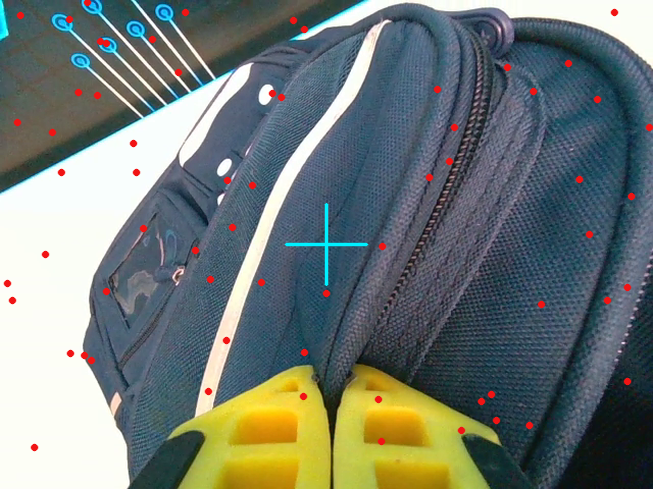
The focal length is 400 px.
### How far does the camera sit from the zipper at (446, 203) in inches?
Depth: 3.5 inches.

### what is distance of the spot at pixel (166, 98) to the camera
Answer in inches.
The camera is 19.9 inches from the spot at pixel (166, 98).

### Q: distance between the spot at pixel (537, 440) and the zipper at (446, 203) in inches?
~2.0 inches

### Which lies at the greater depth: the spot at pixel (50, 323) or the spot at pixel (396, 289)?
It would be the spot at pixel (50, 323).

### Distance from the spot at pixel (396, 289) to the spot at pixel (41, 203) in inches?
Best guess: 22.4 inches.

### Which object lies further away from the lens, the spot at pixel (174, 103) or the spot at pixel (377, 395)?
The spot at pixel (174, 103), by depth.

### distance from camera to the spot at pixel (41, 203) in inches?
It's 19.9 inches away.

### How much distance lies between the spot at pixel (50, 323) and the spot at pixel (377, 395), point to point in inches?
My estimate is 18.7 inches.

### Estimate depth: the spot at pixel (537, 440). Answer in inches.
About 3.0 inches from the camera.

